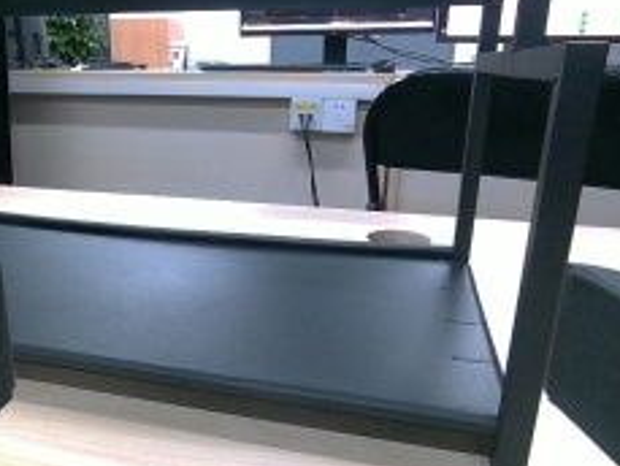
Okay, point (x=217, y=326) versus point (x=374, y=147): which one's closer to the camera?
Point (x=217, y=326)
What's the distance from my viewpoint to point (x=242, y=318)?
About 33.2cm
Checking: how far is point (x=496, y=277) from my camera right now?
About 45.0cm
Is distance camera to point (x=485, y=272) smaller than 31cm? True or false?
False
